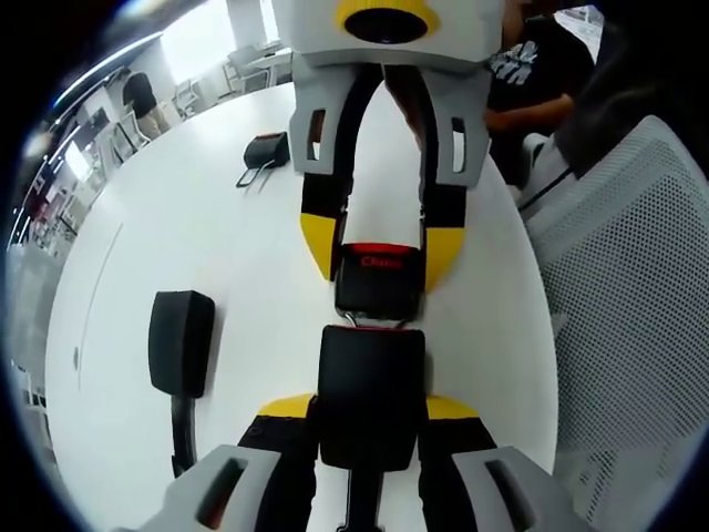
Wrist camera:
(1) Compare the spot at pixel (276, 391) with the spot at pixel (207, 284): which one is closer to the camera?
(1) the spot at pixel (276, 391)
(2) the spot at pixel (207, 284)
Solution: 1
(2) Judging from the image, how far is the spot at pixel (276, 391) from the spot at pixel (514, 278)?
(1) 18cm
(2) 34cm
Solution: 1
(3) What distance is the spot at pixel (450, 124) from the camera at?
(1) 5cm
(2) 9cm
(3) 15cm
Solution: 2
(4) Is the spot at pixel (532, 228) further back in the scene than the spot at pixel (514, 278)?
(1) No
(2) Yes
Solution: 2
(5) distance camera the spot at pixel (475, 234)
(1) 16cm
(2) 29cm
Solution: 1
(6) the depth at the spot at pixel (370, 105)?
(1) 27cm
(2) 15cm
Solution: 1
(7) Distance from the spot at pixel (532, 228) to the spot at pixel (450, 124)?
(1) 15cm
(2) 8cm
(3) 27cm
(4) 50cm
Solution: 1
